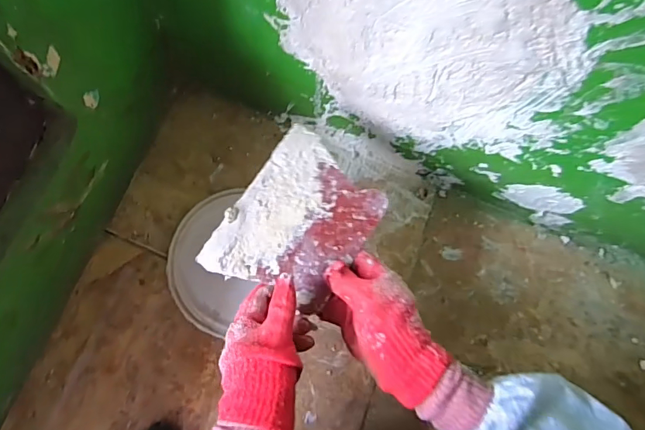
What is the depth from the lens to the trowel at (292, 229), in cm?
43.4
